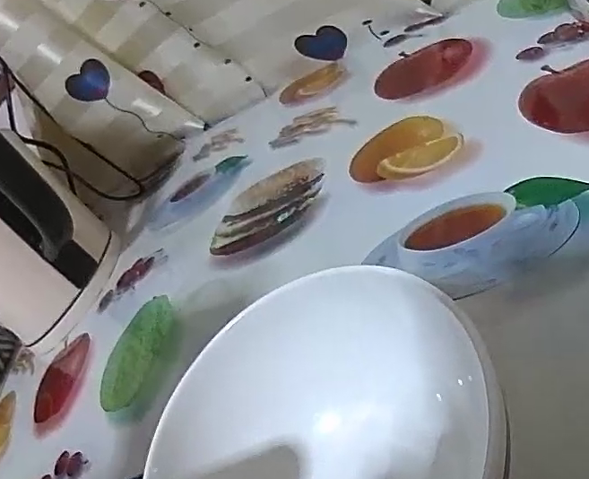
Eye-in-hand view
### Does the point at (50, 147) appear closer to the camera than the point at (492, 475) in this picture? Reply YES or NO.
NO.

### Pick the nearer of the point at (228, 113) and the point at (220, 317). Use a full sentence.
The nearer to the camera, of the point at (228, 113) and the point at (220, 317), is the point at (220, 317).

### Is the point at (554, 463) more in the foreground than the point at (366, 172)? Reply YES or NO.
YES.

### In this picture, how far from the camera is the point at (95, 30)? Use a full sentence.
From where the picture was taken, the point at (95, 30) is about 0.53 meters away.

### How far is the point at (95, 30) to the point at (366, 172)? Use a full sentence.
In the real scene, the point at (95, 30) and the point at (366, 172) are separated by 0.37 meters, point to point.

